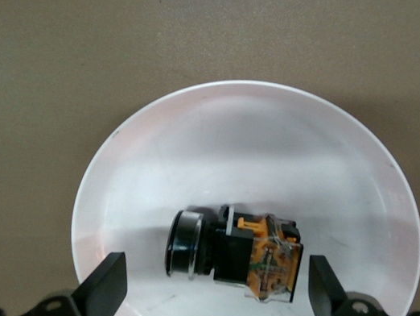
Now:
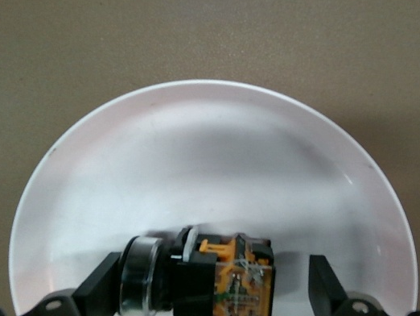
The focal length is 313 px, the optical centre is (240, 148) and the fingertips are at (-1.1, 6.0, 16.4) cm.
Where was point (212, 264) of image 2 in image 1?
[250, 239]
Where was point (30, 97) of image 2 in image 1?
[90, 82]
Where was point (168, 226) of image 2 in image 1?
[207, 203]
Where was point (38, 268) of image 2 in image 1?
[93, 234]
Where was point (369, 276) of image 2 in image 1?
[379, 258]
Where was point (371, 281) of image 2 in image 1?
[380, 263]
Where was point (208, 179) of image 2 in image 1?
[246, 165]
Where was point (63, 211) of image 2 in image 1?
[117, 186]
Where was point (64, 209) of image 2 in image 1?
[118, 185]
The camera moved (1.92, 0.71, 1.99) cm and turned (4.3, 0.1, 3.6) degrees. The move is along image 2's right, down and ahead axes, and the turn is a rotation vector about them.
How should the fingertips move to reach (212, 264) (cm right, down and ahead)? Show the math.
In image 1: (250, 239)
Lens distortion: small
Corrected for the turn = (250, 239) rotated by (-4.3, -0.1, -3.6) degrees = (256, 264)
Disparity in x = 256 − 212 = 44 px
Pixels from centre = 256 − 240 = 16 px
Depth = (focal length × move right − pixels from centre × move ahead) / disparity = (313 × 1.92 − 16 × 1.99) / 44 = (600.96 − 31.84) / 44 = 569.12 / 44 = 12.9 cm
Right of the camera = (x − centre x) × depth / focal length = (212 − 240) × 12.9 / 313 = -1.2 cm
Down from the camera = (y − centre y) × depth / focal length = (264 − 148) × 12.9 / 313 = 4.8 cm
From the fingertips = (right, down, depth) − fingertips = (-1.2, 4.8, 12.9) − (-1.1, 6.0, 16.4) = (-0.1, -1.2, -3.5) cm
Between the fingers? maybe
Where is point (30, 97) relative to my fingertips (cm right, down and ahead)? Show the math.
In image 1: (90, 82)
Lens distortion: small
Corrected for the turn = (90, 82) rotated by (-4.3, -0.1, -3.6) degrees = (88, 116)
Disparity in x = 88 − 30 = 58 px
Pixels from centre = 88 − 240 = -152 px
Depth = (focal length × move right − pixels from centre × move ahead) / disparity = (313 × 1.92 − (-152) × 1.99) / 58 = (600.96 − (-302.48)) / 58 = 903.44 / 58 = 15.6 cm
Right of the camera ≈ -10.7 cm
Down from the camera ≈ -2.6 cm
From the fingertips = (right, down, depth) − fingertips = (-10.7, -2.6, 15.6) − (-1.1, 6.0, 16.4) = (-9.6, -8.6, -0.8) cm
Between the fingers? no
